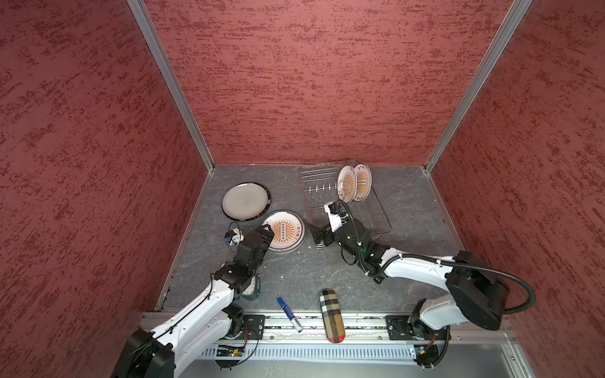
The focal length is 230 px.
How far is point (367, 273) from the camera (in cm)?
62.2
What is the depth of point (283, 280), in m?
0.86
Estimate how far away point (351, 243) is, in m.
0.65
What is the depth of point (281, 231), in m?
0.96
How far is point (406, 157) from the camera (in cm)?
125.1
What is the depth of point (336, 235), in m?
0.73
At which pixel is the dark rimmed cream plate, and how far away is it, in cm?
(243, 201), 105.6 cm
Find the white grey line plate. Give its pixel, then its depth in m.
(247, 201), 1.057 m
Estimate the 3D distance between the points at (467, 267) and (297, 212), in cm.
68.4
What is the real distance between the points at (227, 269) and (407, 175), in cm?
99.6
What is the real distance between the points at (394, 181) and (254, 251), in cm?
84.0
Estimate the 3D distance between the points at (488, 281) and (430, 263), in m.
0.11
